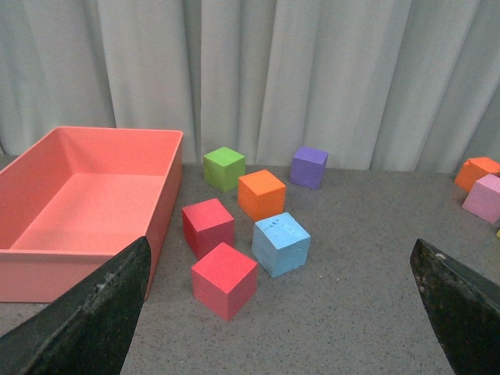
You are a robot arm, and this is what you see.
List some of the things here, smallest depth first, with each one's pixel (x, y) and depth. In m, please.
- pink cube: [225, 279], 0.367 m
- light blue cube: [280, 244], 0.424 m
- pink cube: [206, 224], 0.445 m
- orange cube: [261, 194], 0.516 m
- salmon pink bin: [78, 197], 0.583 m
- pink cube: [483, 201], 0.587 m
- green cube: [223, 167], 0.589 m
- purple cube: [308, 164], 0.624 m
- gray curtain: [406, 85], 0.641 m
- orange cube: [474, 169], 0.650 m

